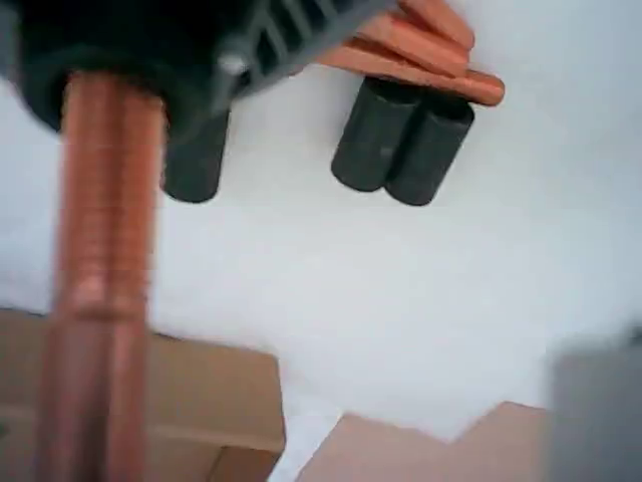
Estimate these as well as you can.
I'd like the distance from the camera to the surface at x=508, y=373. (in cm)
22.2
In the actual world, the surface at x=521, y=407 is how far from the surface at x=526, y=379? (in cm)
1.7
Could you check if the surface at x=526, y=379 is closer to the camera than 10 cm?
no
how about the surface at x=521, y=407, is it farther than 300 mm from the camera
no
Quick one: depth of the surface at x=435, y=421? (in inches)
9.3
